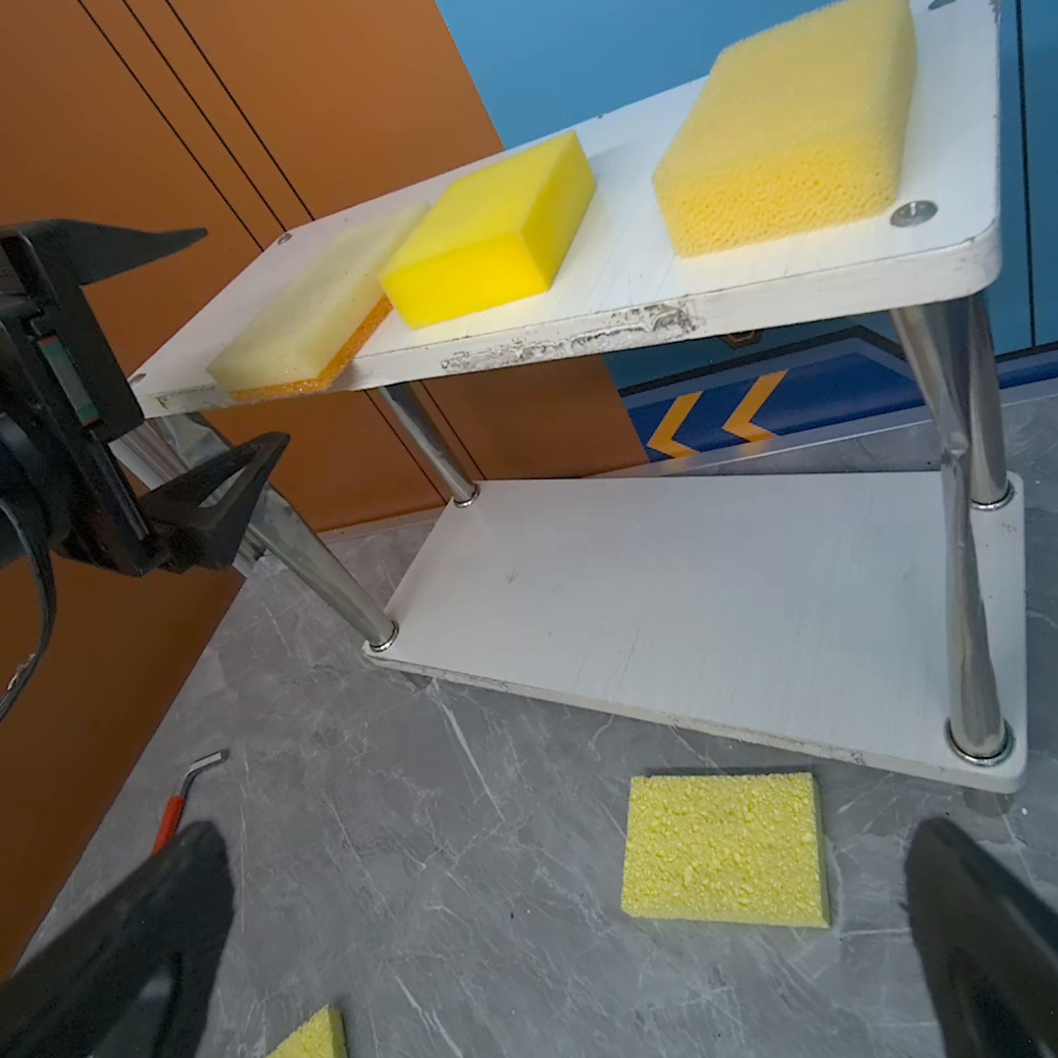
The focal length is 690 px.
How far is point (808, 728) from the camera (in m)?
0.403
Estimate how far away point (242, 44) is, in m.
0.552
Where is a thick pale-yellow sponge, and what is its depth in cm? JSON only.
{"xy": [306, 335], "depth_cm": 32.6}
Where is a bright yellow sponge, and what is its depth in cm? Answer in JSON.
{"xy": [483, 254], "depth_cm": 26.4}
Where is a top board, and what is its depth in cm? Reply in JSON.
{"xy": [633, 296], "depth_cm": 23.4}
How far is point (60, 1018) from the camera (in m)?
0.065
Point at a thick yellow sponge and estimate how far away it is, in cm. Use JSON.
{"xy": [721, 857], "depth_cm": 42.5}
